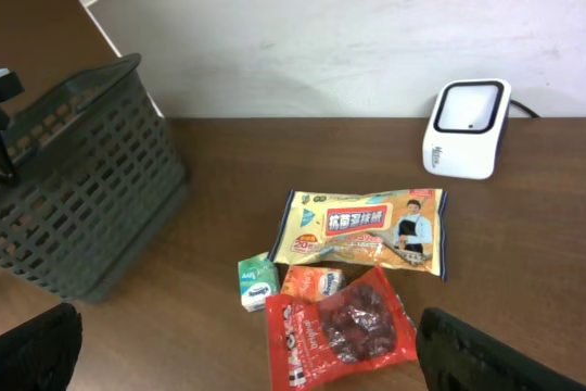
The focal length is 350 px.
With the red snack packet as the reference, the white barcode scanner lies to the right in the picture.
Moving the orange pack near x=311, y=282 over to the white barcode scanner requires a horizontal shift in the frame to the right.
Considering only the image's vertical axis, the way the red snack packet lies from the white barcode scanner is down.
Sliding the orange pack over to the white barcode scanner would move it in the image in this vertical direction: up.
